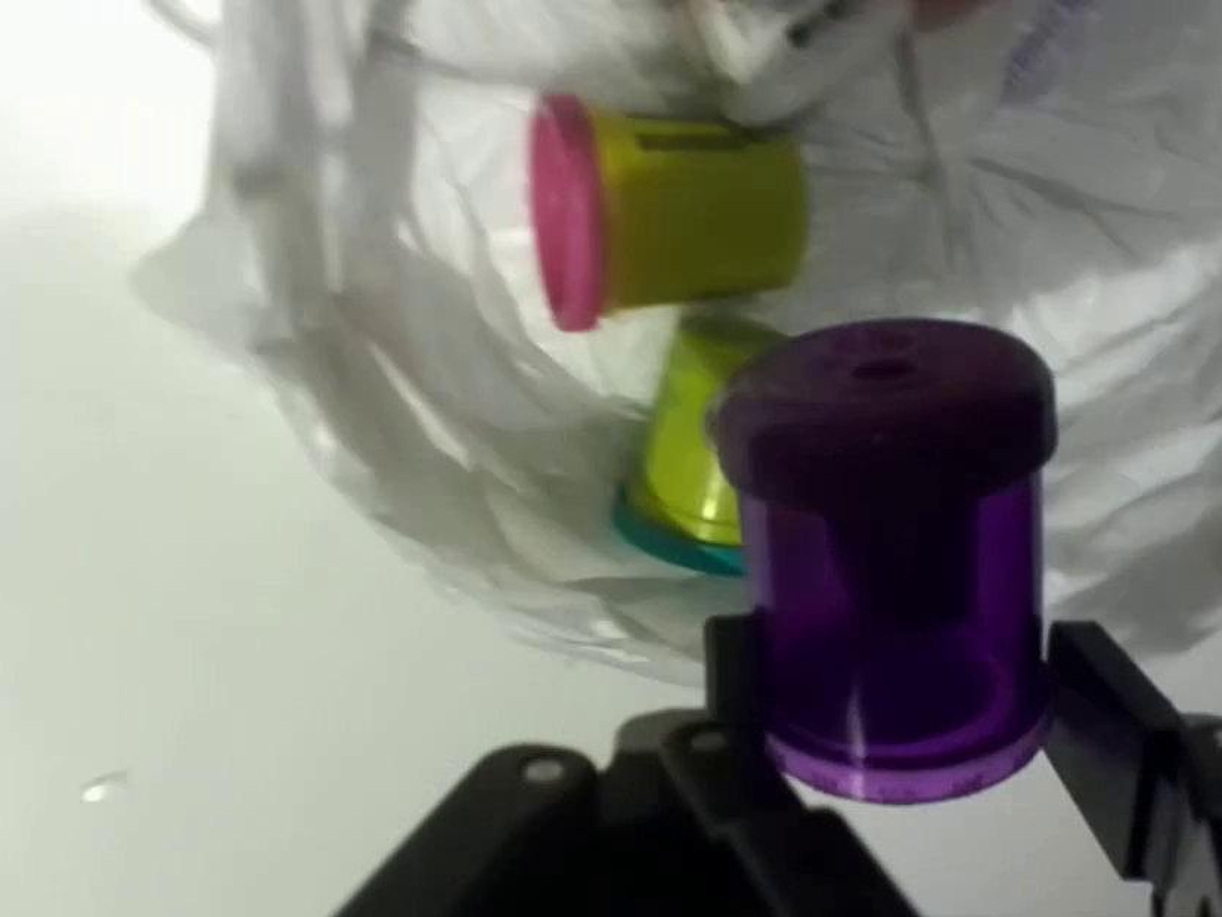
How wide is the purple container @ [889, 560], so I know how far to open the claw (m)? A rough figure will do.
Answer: About 0.04 meters
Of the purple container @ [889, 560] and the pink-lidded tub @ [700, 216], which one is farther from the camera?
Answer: The pink-lidded tub
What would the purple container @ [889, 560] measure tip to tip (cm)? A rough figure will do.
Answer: About 7 centimeters
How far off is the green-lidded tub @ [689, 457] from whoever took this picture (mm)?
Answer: About 254 millimeters
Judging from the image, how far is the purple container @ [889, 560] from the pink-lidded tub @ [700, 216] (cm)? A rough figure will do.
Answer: About 11 centimeters
